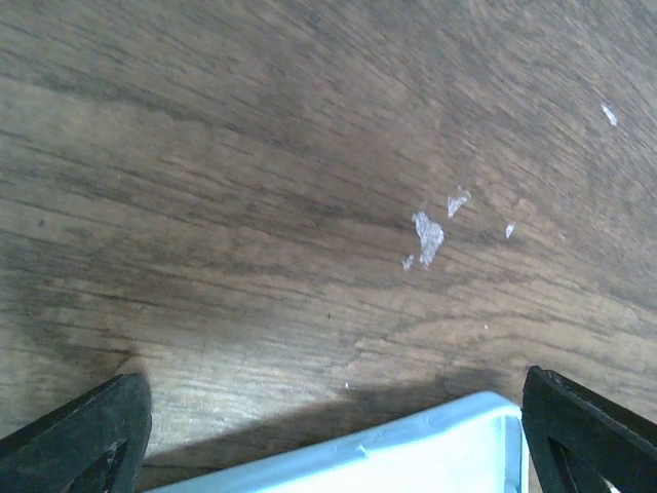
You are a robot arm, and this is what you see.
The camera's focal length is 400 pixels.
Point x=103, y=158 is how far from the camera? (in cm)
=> 8.8 cm
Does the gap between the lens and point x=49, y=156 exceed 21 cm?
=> nope
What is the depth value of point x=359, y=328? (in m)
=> 0.118 m
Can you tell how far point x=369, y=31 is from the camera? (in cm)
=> 10.6 cm
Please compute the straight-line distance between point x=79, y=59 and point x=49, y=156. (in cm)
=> 2.1 cm
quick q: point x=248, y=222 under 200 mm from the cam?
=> yep
